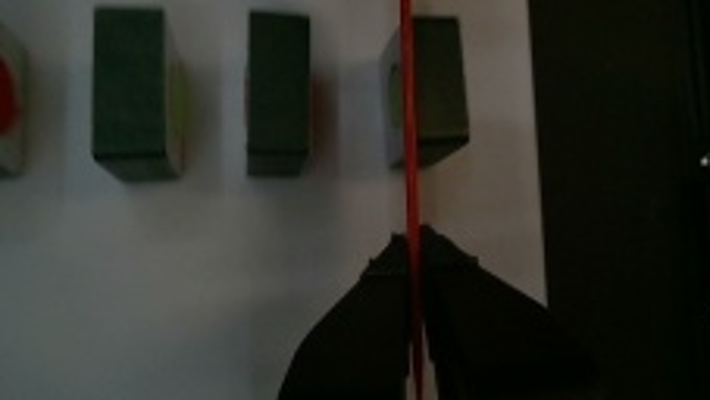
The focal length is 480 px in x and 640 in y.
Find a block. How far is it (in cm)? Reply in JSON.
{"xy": [279, 45], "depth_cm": 12.5}
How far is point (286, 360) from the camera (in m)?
0.147
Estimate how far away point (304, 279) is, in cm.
15.1
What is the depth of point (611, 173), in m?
0.181
